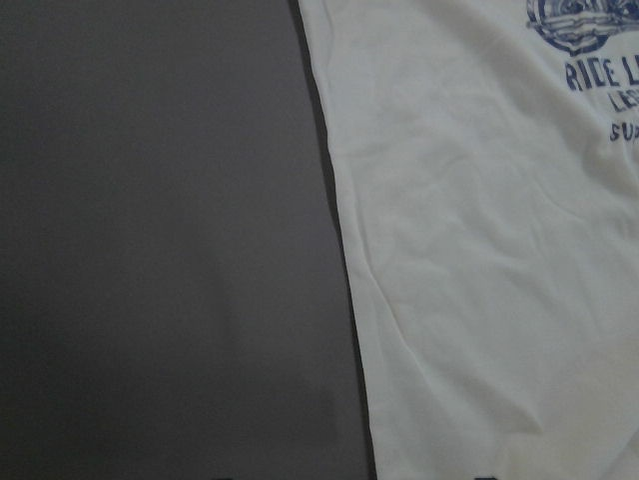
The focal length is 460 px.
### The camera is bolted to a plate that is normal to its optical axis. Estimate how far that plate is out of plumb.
Roughly 78°.

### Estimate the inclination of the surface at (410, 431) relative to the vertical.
Roughly 86°.

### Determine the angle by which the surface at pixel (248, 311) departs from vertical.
Roughly 90°.

